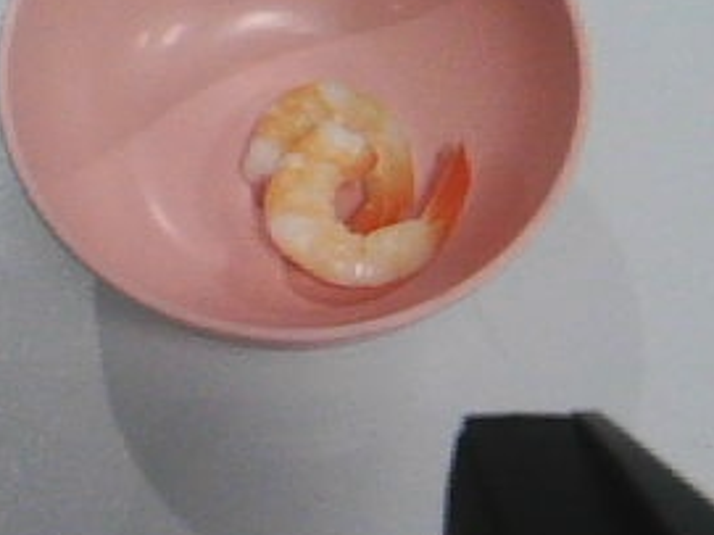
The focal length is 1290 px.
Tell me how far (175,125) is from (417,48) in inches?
2.66

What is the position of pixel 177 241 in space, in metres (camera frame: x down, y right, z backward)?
(-0.007, -0.046, -0.333)

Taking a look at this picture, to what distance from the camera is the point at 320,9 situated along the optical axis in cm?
35.2

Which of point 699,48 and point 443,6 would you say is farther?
point 699,48

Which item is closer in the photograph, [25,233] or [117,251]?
[117,251]

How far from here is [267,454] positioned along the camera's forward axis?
326mm

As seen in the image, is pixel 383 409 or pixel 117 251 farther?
pixel 383 409

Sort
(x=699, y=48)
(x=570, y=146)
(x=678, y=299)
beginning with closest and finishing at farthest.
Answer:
1. (x=570, y=146)
2. (x=678, y=299)
3. (x=699, y=48)

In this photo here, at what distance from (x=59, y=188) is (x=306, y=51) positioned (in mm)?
87

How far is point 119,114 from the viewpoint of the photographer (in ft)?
1.098

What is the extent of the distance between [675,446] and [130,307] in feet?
0.455

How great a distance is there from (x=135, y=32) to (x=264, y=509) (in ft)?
0.415

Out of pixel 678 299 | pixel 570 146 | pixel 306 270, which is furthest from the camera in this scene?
pixel 678 299

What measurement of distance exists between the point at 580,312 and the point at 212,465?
102mm

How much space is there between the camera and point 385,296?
1.062ft

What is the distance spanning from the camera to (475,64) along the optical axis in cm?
33.7

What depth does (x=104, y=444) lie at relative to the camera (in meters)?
0.323

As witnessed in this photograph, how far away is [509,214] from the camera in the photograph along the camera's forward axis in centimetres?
30.9

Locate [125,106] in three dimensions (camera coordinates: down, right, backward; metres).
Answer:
(-0.042, -0.061, -0.336)

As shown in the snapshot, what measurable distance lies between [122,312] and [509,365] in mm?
99

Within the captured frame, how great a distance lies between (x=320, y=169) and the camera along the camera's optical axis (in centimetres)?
32.7

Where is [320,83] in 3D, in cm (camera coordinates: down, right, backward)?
(-5.0, -1.0, -34.9)

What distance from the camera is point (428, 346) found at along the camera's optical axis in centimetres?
33.9
